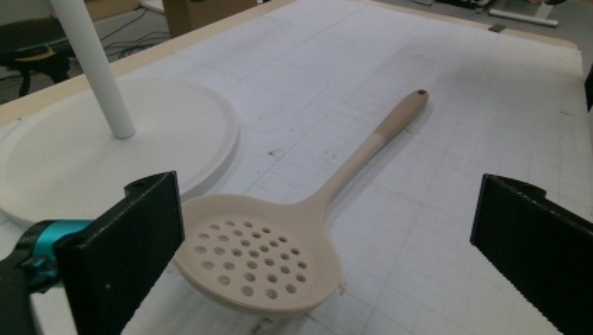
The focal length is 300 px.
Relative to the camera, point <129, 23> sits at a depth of 223.0 centimeters.
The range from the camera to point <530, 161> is 29.4 centimeters.
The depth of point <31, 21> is 103.6 centimeters.
